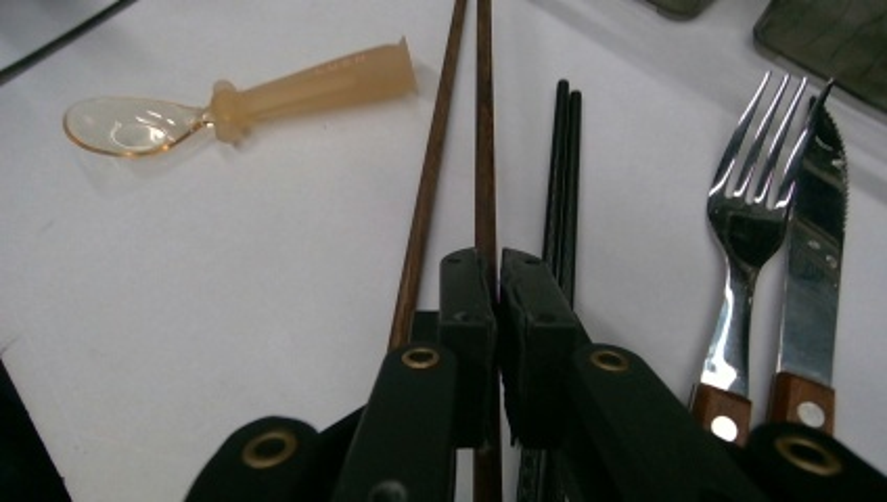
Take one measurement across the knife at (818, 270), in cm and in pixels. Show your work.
Actual size ≈ 1.4 cm
Opposite edges: (787, 269), (839, 272)
Size in pixels = √((839 − 787)² + (272 − 269)²) = 52 px
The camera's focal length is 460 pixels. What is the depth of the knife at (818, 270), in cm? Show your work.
Distance from the camera = focal length × actual size / size in pixels = 460 × 1.4 / 52 = 12.4 cm
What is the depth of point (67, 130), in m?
0.164
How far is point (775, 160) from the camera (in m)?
0.152
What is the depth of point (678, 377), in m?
0.127
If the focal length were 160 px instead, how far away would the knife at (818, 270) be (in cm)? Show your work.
Distance from the camera = focal length × actual size / size in pixels = 160 × 1.4 / 52 = 4.3 cm
